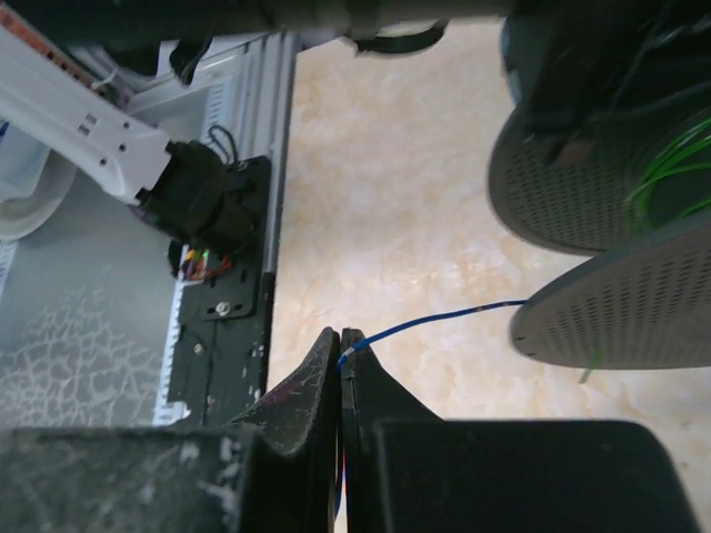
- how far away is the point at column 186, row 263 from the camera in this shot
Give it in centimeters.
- 56.3 centimeters.
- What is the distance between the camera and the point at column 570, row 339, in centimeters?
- 18.0 centimeters.
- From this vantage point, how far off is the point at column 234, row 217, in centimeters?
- 50.0 centimeters.
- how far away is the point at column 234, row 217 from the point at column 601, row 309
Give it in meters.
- 0.408 meters.
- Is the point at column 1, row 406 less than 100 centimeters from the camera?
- Yes.
